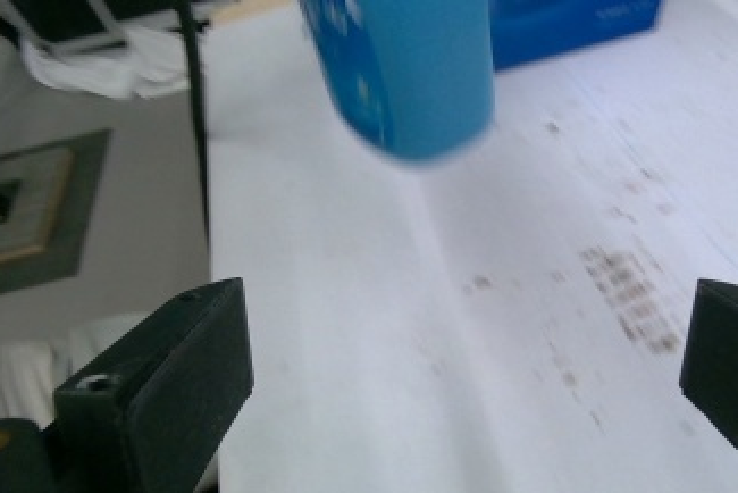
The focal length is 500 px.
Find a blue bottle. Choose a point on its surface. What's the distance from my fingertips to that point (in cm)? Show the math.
Where the fingertips would meet: pixel (458, 300), depth ≈ 11.2 cm
Blue bottle: pixel (400, 48), depth ≈ 11.8 cm
Ahead = object depth - fingertip depth = 11.8 - 11.2 = 0.6 cm
Right of the fingertips ≈ -1.3 cm
Down from the fingertips ≈ -6.0 cm
Total distance = √(ahead² + right² + down²) = √(0.6² + (-1.3)² + (-6.0)²) = 6.2 cm
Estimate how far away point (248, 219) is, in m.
0.350
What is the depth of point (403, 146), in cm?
13.3
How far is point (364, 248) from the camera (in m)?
0.320
